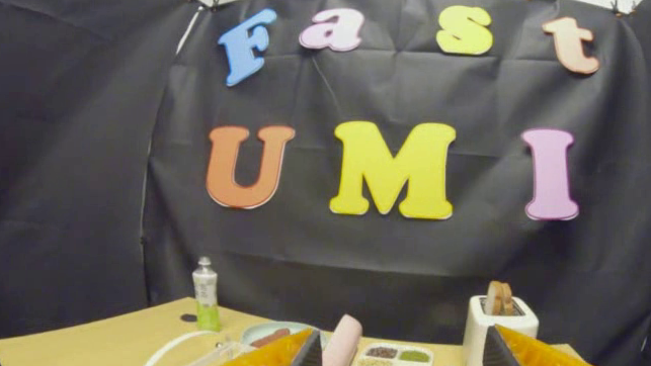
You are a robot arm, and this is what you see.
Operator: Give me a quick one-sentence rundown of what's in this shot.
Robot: A tan tabletop holds a bottle, a white toaster with bread in it and some food items, in front of a black backdrop with colorful letters, with orange gripper fingers at the bottom edge.
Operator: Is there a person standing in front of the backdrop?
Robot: No, nobody is visible in the photo.
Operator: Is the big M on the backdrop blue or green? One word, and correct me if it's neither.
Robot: Yellow
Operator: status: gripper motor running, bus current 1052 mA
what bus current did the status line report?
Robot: The reported bus current is 1052 mA.
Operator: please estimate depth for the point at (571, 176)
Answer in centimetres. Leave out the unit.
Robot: 71.1
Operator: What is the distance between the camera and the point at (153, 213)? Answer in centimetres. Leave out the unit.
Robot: 107.4
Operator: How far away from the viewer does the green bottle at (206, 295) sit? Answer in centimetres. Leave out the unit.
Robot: 68.9
